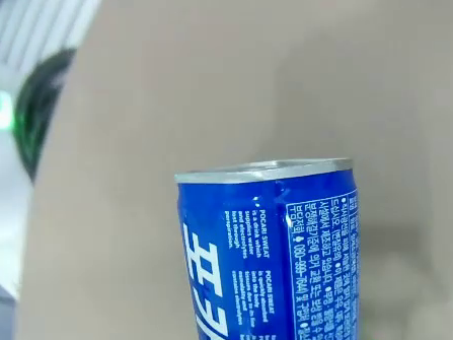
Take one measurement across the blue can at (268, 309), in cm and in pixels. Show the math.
Actual size ≈ 4.8 cm
Endpoints: (194, 315), (358, 303)
Apparent size = sqrt((358 - 194)^2 + (315 - 303)^2) = 164 px
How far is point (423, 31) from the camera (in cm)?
20.7
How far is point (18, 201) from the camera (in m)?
0.524
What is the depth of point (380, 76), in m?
0.220
